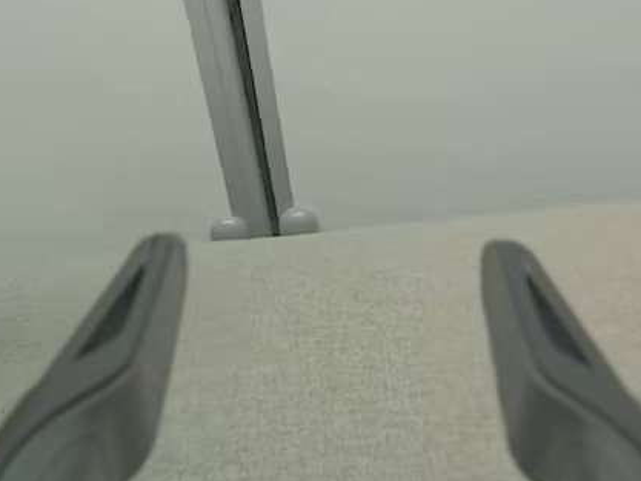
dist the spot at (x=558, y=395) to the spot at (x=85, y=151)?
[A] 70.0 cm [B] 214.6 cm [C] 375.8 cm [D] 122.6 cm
[A] 70.0 cm
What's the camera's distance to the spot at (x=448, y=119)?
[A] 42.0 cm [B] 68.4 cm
[B] 68.4 cm
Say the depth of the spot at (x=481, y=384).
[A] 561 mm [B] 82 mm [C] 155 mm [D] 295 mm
[D] 295 mm
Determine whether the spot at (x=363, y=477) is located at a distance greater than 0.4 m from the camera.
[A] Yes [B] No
[B] No
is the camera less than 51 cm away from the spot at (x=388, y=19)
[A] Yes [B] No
[B] No
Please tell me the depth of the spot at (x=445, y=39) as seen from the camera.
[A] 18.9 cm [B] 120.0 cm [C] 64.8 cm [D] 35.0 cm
[C] 64.8 cm
